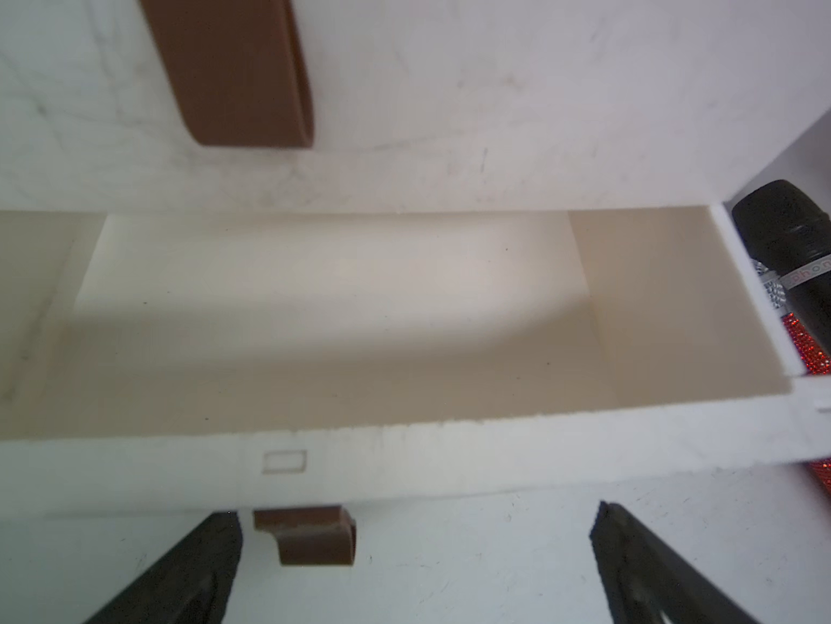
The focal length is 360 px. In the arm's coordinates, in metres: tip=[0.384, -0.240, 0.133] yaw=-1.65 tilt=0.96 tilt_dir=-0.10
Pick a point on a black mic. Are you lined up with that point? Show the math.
Black mic: at (790, 237)
Spot straight below the gripper: (415, 524)
Offset right in the image: about 0.262 m
Offset up in the image: about 0.164 m
Image right, in the arm's axes = (cos(yaw), sin(yaw)) = (cos(-1.65), sin(-1.65)) = (-0.079, -0.997)
Image up, in the arm's axes = (-sin(yaw), cos(yaw)) = (0.997, -0.079)
Move = offset right * image right + offset up * image up = 0.262 * (-0.079, -0.997) + 0.164 * (0.997, -0.079) = (0.143, -0.274) m
Goal = tip + move = (0.384, -0.240) + (0.143, -0.274) = (0.527, -0.514) m
Distance to move = sqrt(0.143^2 + (-0.274)^2) = 0.309 m
Lined up (within 0.02 m)? 0.309 >= 0.02, so no
